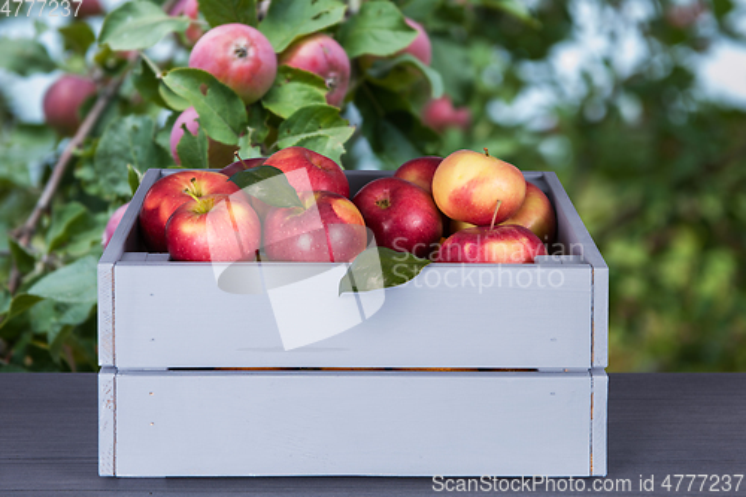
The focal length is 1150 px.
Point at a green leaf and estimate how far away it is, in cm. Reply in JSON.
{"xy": [381, 270], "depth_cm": 76.9}
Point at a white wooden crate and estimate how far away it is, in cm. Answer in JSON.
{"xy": [363, 341], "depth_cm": 78.4}
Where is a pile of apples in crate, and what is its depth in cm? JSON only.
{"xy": [345, 221], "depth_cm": 82.0}
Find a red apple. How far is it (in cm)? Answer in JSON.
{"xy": [493, 245], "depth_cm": 82.8}
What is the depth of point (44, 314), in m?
1.07
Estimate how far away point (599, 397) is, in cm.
79.0
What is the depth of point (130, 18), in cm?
109.4
